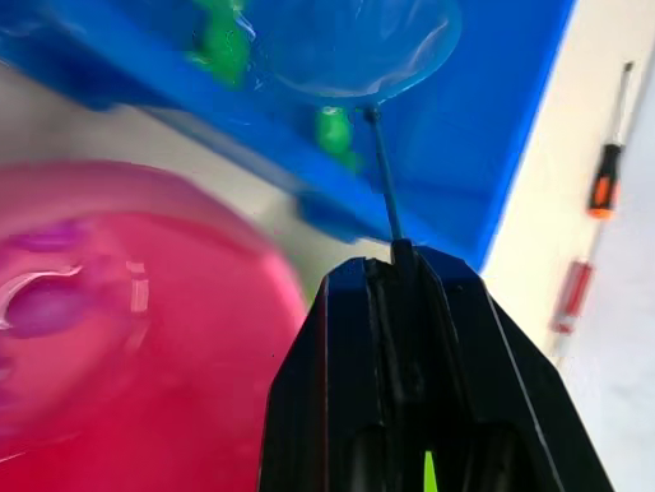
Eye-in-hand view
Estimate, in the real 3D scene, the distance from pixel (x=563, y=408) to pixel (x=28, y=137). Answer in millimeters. around 165mm
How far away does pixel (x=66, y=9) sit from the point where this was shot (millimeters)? around 91mm
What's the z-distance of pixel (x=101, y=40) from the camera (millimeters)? around 95mm
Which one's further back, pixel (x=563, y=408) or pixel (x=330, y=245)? pixel (x=330, y=245)
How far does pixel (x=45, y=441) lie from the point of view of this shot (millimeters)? around 168mm
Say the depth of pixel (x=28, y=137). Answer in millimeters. around 158mm
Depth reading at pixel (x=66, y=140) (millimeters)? around 164mm
